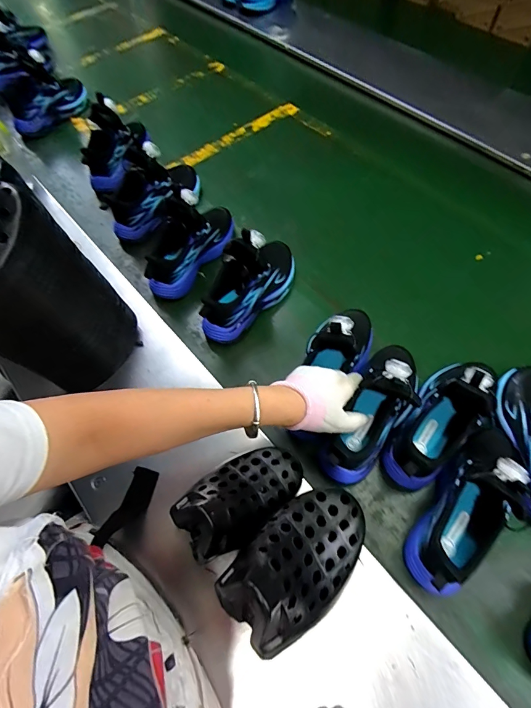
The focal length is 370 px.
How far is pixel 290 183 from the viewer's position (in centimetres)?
78.6

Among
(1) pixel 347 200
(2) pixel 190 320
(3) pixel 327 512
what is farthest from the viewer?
(1) pixel 347 200

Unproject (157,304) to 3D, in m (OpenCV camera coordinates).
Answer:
(-0.192, -0.087, 0.669)

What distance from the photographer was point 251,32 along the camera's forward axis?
1184mm

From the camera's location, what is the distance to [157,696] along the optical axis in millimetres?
238

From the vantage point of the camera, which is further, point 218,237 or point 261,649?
point 218,237

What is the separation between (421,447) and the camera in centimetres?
47.9

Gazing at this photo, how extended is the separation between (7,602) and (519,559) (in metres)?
0.53

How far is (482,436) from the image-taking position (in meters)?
0.48

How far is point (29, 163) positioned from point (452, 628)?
42.81 inches

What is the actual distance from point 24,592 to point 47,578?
18 mm

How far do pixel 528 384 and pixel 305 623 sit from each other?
0.43m

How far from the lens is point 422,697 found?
36.8 centimetres

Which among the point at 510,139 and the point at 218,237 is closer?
the point at 218,237

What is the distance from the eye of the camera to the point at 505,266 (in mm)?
848

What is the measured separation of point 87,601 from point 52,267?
1.033ft

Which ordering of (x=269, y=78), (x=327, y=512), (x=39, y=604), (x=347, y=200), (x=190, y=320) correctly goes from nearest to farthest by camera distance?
(x=39, y=604) → (x=327, y=512) → (x=190, y=320) → (x=347, y=200) → (x=269, y=78)

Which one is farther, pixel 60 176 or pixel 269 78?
pixel 269 78

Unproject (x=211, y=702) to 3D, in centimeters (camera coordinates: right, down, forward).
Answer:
(-5.3, 34.0, 34.8)

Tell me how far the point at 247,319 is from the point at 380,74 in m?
1.22

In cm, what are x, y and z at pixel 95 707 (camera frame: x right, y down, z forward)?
(-9.7, 20.3, 20.6)

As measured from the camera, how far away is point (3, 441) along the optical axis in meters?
0.25

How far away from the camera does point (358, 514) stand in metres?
0.30
